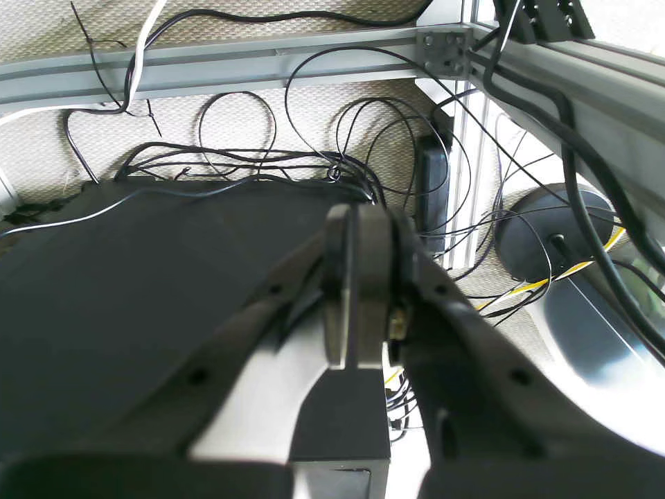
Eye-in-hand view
What's the straight distance from the aluminium rail at (641, 110) over to the spot at (411, 304) (cm)? A rough figure will do.
Best guess: 19 centimeters.
quick check: the spot at (371, 117) or the aluminium rail at (641, 110) closer to cam?
The aluminium rail at (641, 110) is closer.
Which of the spot at (391, 159) and the spot at (411, 304) is the camera farther from?
The more distant is the spot at (391, 159).
From the spot at (57, 391), how far is the spot at (441, 125) (cm)? A rough figure will do.
They're about 58 centimeters apart.
From the camera, how far is the spot at (57, 391) (cm)? A rough figure will do.
Somewhere near 33 centimeters.
Need the closer of the spot at (441, 125) and the spot at (560, 94) to the camera.
The spot at (560, 94) is closer.
what depth is the spot at (257, 220) at
I need it in cm. A rough figure will do.
The spot at (257, 220) sits about 56 centimeters away.
